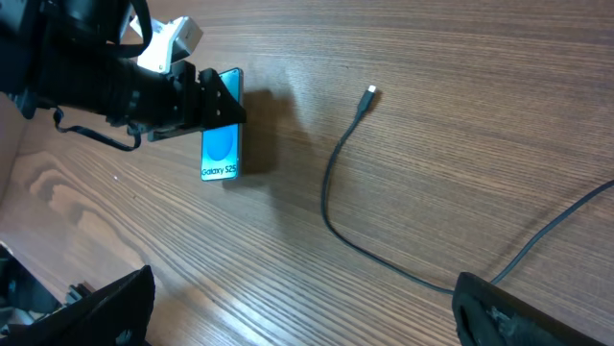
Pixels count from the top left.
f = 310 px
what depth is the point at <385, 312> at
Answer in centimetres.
31.7 centimetres
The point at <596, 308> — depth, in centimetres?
24.7 centimetres
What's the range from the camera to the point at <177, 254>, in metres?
0.456 metres
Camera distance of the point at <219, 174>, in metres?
0.389 metres
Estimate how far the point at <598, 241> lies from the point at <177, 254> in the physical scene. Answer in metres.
0.478 metres
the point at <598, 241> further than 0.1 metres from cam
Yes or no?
yes
